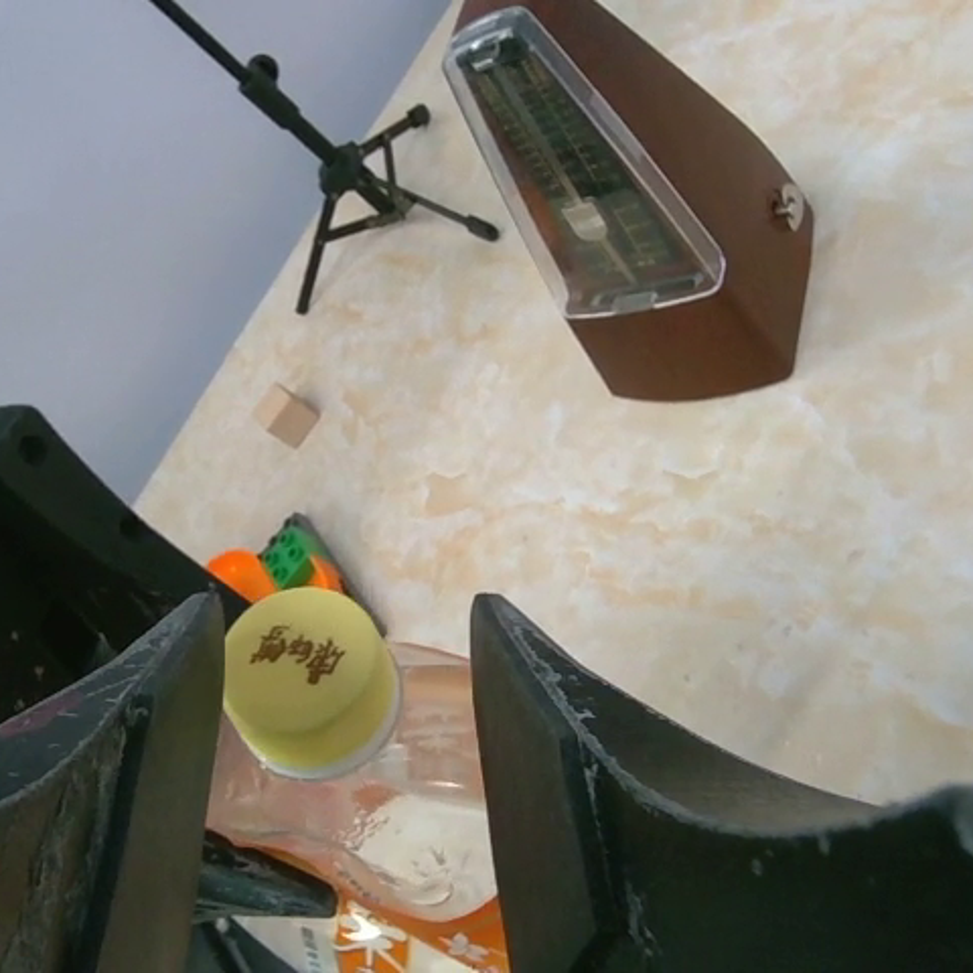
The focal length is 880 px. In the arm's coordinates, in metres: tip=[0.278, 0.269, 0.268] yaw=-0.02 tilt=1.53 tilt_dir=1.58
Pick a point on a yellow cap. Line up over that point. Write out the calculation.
Yellow cap: pixel (315, 684)
Going straight down, the gripper lands at: (348, 613)
Offset right in the image ≈ -0.006 m
Offset up in the image ≈ -0.012 m
Image right, in the arm's axes = (cos(yaw), sin(yaw)) = (cos(-0.02), sin(-0.02)) = (1.000, -0.020)
Image up, in the arm's axes = (-sin(yaw), cos(yaw)) = (0.020, 1.000)
Move = offset right * image right + offset up * image up = -0.006 * (1.000, -0.020) + (-0.012) * (0.020, 1.000) = (-0.006, -0.012) m
Target = tip + move = (0.278, 0.269) + (-0.006, -0.012) = (0.272, 0.257) m
Length of the move = sqrt((-0.006)^2 + (-0.012)^2) = 0.013 m
Lined up already (within 0.02 m)? 0.013 < 0.02, so yes
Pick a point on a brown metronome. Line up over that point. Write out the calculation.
Brown metronome: pixel (647, 191)
Going straight down, the gripper lands at: (348, 613)
Offset right in the image ≈ 0.043 m
Offset up in the image ≈ 0.223 m
Image right, in the arm's axes = (cos(yaw), sin(yaw)) = (cos(-0.02), sin(-0.02)) = (1.000, -0.020)
Image up, in the arm's axes = (-sin(yaw), cos(yaw)) = (0.020, 1.000)
Move = offset right * image right + offset up * image up = 0.043 * (1.000, -0.020) + 0.223 * (0.020, 1.000) = (0.047, 0.222) m
Target = tip + move = (0.278, 0.269) + (0.047, 0.222) = (0.325, 0.491) m
Length of the move = sqrt(0.047^2 + 0.222^2) = 0.227 m
Lined up already (within 0.02 m)? 0.227 >= 0.02, so no
